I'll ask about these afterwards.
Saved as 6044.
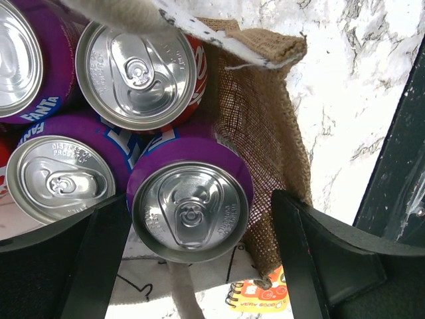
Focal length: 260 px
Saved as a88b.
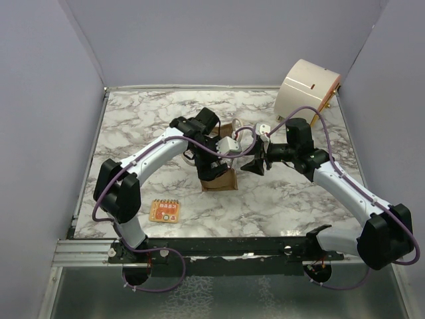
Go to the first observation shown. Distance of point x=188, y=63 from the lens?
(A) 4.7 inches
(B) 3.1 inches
A
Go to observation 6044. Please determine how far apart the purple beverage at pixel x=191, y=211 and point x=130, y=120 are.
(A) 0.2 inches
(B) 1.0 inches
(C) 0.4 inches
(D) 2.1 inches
D
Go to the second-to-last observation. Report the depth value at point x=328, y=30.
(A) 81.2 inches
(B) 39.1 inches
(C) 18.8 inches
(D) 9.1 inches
D
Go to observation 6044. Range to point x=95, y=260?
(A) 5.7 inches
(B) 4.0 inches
B
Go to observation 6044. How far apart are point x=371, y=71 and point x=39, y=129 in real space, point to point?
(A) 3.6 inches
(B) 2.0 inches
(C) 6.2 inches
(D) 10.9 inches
D
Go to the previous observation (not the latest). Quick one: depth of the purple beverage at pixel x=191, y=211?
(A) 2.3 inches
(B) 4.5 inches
B
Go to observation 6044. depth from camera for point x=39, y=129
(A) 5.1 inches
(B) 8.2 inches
A
